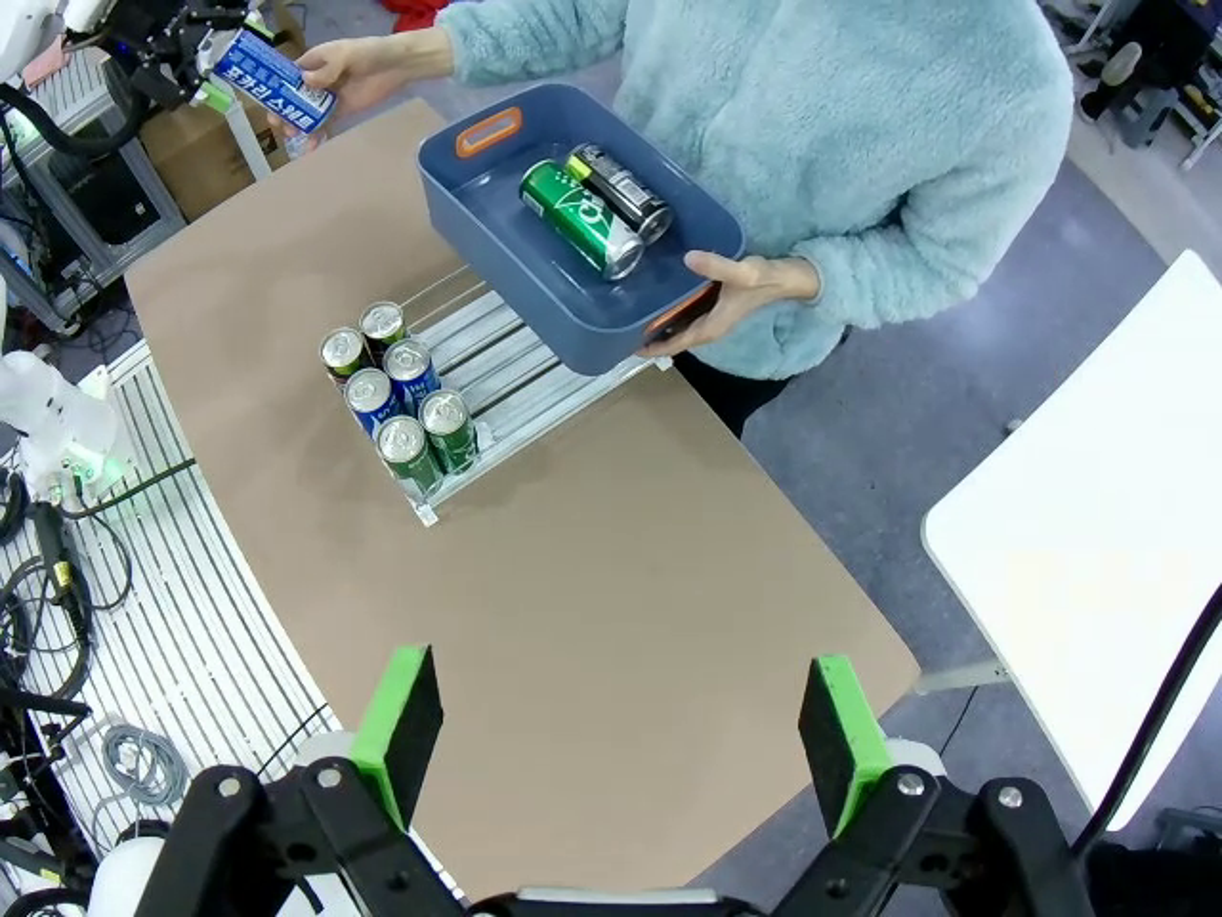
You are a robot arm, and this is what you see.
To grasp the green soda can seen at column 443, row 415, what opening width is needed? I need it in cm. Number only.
4.9
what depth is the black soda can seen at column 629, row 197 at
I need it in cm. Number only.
61.3
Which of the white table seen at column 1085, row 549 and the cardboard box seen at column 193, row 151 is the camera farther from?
cardboard box
